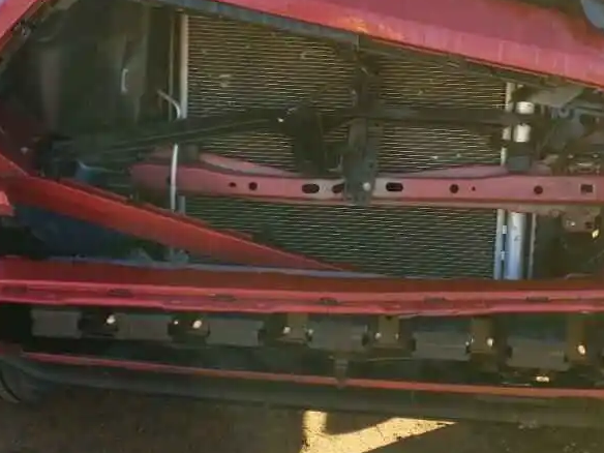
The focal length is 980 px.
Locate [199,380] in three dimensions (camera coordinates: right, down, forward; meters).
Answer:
(-0.22, 0.33, 2.15)

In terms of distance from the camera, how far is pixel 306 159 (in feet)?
7.10

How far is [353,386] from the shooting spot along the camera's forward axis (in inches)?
80.9

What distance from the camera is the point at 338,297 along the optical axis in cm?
192

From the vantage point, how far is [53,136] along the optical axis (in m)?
2.21

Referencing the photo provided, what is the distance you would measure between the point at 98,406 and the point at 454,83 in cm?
151

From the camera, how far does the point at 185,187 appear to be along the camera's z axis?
2160 millimetres

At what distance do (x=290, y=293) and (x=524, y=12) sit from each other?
0.70m

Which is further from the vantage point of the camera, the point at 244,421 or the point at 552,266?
the point at 244,421

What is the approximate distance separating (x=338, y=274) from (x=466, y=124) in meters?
0.43

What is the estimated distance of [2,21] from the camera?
6.36 feet

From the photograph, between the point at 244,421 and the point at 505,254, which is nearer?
the point at 505,254

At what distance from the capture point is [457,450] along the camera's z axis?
2764 millimetres

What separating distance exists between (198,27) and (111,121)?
30 centimetres

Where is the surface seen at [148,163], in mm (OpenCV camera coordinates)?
(-337, -138, 2174)

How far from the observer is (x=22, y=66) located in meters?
2.17

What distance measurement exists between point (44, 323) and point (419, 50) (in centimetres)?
95

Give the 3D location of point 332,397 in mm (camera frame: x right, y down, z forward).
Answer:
(65, 361, 2099)

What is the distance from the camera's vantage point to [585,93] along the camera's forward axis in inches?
74.9

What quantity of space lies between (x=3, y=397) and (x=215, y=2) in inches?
57.1

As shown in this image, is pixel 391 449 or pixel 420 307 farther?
pixel 391 449
